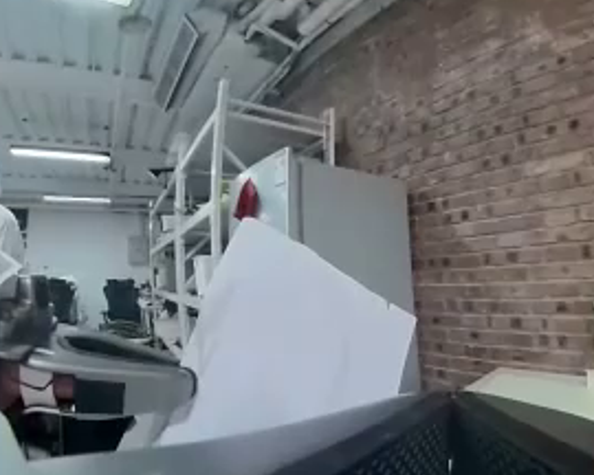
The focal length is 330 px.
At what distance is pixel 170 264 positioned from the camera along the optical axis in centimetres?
365.9

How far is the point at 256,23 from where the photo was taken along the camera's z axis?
196.6cm

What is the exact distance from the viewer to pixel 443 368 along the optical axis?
120.8 cm

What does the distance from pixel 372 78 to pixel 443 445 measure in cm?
183.4

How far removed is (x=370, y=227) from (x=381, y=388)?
98.5cm

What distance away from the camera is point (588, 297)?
70.1cm

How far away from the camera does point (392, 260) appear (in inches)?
48.69

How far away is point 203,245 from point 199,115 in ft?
5.037

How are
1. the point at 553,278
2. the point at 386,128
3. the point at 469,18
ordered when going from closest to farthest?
the point at 553,278, the point at 469,18, the point at 386,128

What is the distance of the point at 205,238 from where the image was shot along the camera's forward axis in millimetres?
2281

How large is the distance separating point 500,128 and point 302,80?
169.5 centimetres

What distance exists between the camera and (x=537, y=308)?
0.853 metres

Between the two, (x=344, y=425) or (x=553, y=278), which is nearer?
(x=344, y=425)

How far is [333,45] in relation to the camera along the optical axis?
2034 millimetres

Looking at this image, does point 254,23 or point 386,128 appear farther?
point 254,23

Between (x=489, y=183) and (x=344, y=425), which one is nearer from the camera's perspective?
(x=344, y=425)

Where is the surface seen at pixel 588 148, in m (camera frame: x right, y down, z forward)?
(0.827, -0.286, 0.703)

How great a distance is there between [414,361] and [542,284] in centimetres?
61.7

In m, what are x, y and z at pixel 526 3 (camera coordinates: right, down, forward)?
(0.748, -0.909, 0.878)

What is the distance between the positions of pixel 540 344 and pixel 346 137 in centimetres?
143.8

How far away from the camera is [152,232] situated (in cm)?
406.9

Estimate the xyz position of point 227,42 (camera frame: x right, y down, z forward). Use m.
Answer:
(-0.532, -1.238, 2.170)

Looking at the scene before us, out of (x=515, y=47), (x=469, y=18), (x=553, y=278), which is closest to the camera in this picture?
(x=553, y=278)
